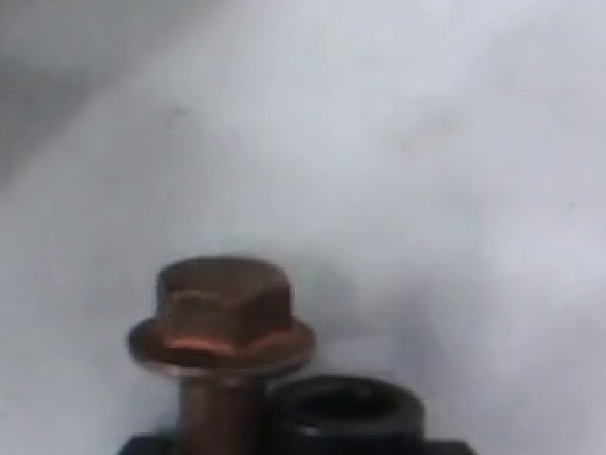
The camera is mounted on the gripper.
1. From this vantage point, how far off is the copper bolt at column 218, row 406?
It's 11.0 centimeters away.
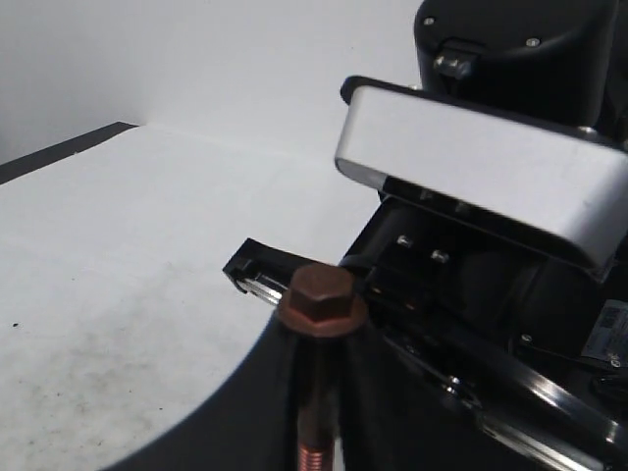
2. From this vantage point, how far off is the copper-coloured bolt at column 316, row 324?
It's 10.4 centimeters away.
